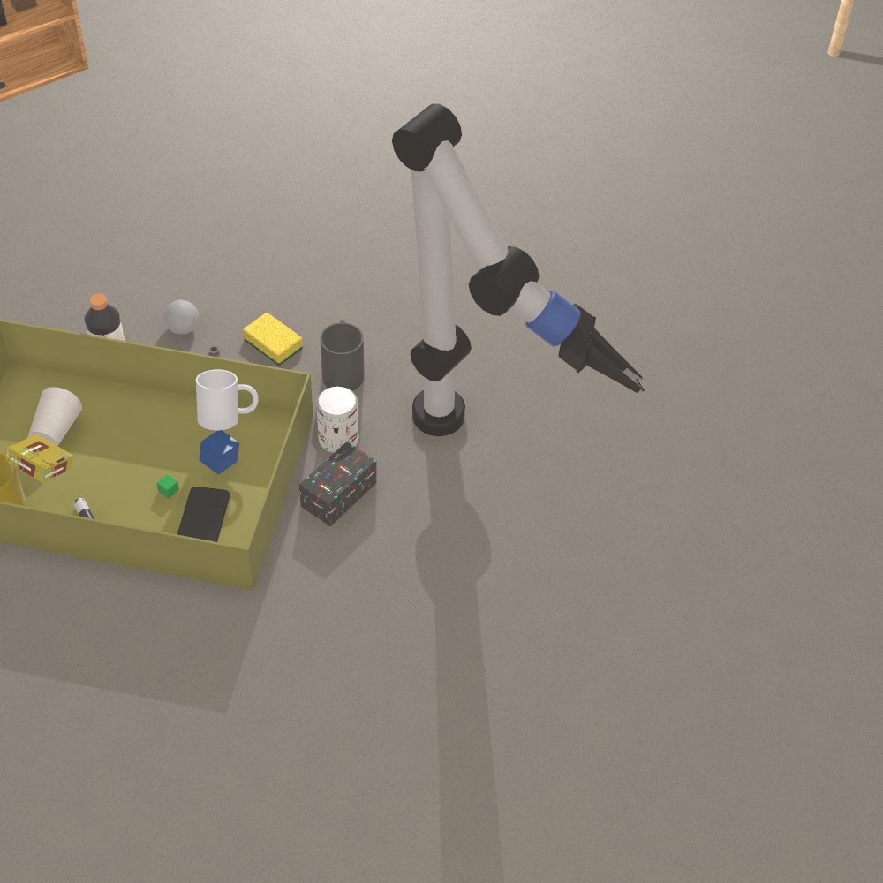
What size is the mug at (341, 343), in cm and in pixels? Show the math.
Actual span ~ 12.4 cm
Endpoints: (341, 320), (342, 386)
Apparent span = sqrt((342 - 341)**2 + (386 - 320)**2) = 66 px
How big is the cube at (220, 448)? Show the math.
Actual span ~ 6.7 cm
Endpoints: (207, 467), (230, 436)
Apparent span = sqrt((230 - 207)**2 + (467 - 436)**2) = 39 px
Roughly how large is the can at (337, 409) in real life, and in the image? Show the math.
Actual span ~ 11.0 cm
Endpoints: (336, 386), (339, 446)
Apparent span = sqrt((339 - 336)**2 + (446 - 386)**2) = 60 px
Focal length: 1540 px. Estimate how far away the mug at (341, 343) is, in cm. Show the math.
Distance from the camera = focal length * actual span / apparent span = 1540 * 12.4 / 66 = 289.3 cm
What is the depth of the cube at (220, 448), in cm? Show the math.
Distance from the camera = focal length * actual span / apparent span = 1540 * 6.7 / 39 = 264.6 cm
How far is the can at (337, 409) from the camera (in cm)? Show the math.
Distance from the camera = focal length * actual span / apparent span = 1540 * 11.0 / 60 = 282.3 cm
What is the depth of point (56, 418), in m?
2.765
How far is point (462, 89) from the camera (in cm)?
349.3
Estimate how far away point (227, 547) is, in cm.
253.7
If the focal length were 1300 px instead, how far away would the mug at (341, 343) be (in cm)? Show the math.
Distance from the camera = focal length * actual span / apparent span = 1300 * 12.4 / 66 = 244.2 cm
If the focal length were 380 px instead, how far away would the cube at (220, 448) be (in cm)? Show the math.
Distance from the camera = focal length * actual span / apparent span = 380 * 6.7 / 39 = 65.3 cm
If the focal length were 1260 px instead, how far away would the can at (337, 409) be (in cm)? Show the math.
Distance from the camera = focal length * actual span / apparent span = 1260 * 11.0 / 60 = 231.0 cm
